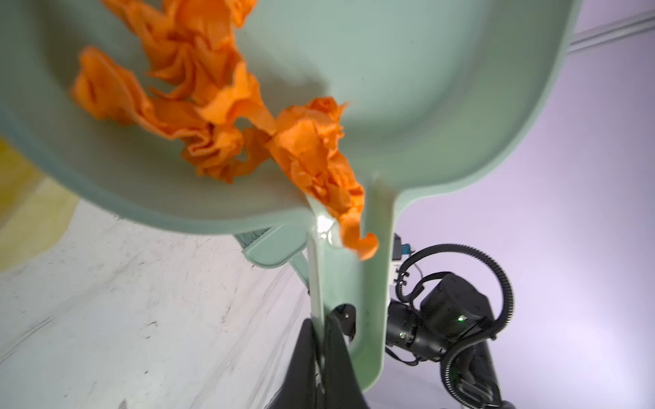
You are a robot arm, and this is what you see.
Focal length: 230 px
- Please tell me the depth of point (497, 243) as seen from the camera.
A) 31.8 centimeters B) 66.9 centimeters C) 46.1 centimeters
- B
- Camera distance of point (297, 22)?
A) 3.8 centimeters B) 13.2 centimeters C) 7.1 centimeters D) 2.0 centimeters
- C
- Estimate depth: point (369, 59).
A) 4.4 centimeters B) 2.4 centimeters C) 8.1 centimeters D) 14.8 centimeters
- C
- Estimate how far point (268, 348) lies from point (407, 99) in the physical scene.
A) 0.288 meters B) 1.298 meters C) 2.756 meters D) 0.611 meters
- D
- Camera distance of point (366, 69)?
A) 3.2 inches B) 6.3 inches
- A
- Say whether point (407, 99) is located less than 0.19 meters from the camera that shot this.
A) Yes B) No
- A
